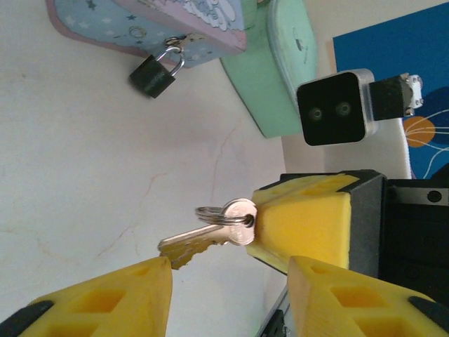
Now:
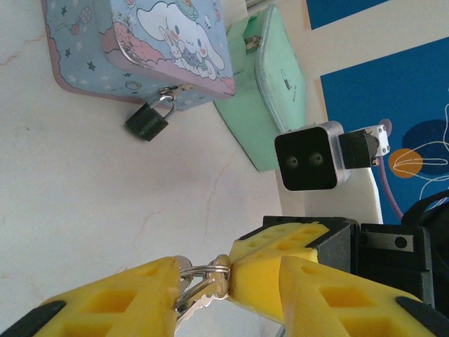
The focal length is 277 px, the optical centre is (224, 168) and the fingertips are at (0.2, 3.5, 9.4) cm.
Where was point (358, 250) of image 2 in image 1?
[385, 205]
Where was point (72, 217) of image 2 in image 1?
[76, 173]
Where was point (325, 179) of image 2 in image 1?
[352, 131]
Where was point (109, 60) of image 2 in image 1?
out of view
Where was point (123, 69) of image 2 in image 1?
[127, 9]
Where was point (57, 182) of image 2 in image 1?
[59, 136]
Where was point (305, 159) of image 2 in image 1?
[330, 110]
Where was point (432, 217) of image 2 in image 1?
out of view
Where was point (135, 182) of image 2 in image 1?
[140, 140]
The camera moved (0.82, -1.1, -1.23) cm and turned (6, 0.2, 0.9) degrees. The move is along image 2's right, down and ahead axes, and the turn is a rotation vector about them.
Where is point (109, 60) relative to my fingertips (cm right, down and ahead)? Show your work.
In image 1: out of view, so can't triangulate
Estimated depth: about 18.3 cm
Right of the camera = (x - centre x) * depth / focal length = (109 - 224) * 18.3 / 277 = -7.6 cm
Down from the camera = (y - centre y) * depth / focal length = (60 - 168) * 18.3 / 277 = -7.1 cm
From the fingertips = (right, down, depth) - fingertips = (-7.6, -7.1, 18.3) - (0.2, 3.5, 9.4) = (-7.8, -10.6, 8.9) cm
Is that point where the fingertips would close? no
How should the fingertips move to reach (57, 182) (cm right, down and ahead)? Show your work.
In image 1: (59, 136)
Lens distortion: small, but the shift is too small to rely on once the turn is undone
Estimated depth: about 20.2 cm
Right of the camera = (x - centre x) * depth / focal length = (57 - 224) * 20.2 / 277 = -12.2 cm
Down from the camera = (y - centre y) * depth / focal length = (182 - 168) * 20.2 / 277 = 1.0 cm
From the fingertips = (right, down, depth) - fingertips = (-12.2, 1.0, 20.2) - (0.2, 3.5, 9.4) = (-12.4, -2.5, 10.8) cm
Is that point where the fingertips would close? no
